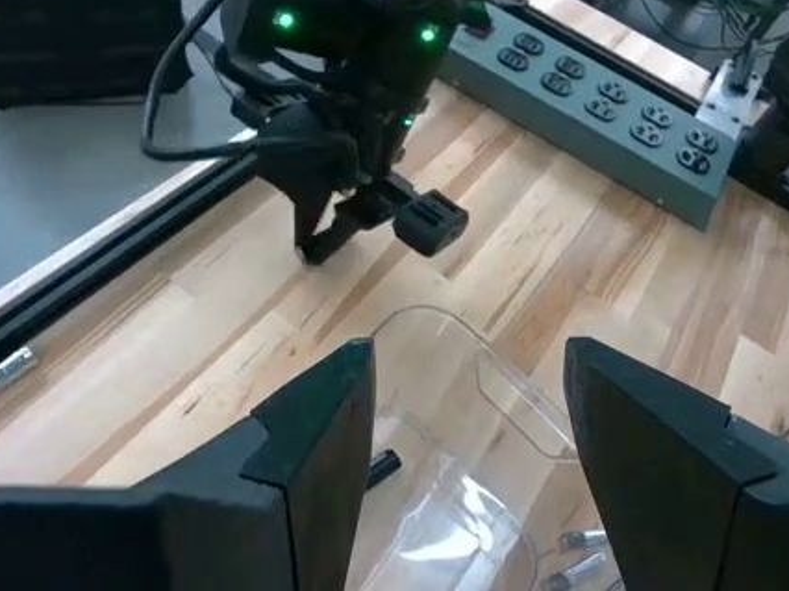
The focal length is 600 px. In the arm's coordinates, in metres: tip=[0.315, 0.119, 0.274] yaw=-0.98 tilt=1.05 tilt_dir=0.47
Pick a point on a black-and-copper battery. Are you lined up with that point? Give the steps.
Black-and-copper battery: at (19, 362)
Spot straight below the gripper: below the image
Error right in the image: about -0.207 m
Error up in the image: about 0.127 m
Image right, in the arm's axes = (cos(yaw), sin(yaw)) = (cos(-0.98), sin(-0.98)) = (0.557, -0.830)
Image up, in the arm's axes = (-sin(yaw), cos(yaw)) = (0.830, 0.557)
Move = error right * image right + error up * image up = -0.207 * (0.557, -0.830) + 0.127 * (0.830, 0.557) = (-0.010, 0.243) m
Goal = tip + move = (0.315, 0.119) + (-0.010, 0.243) = (0.305, 0.362) m
Length of the move = sqrt((-0.010)^2 + 0.243^2) = 0.243 m
Lined up (within 0.02 m)? 0.243 >= 0.02, so no
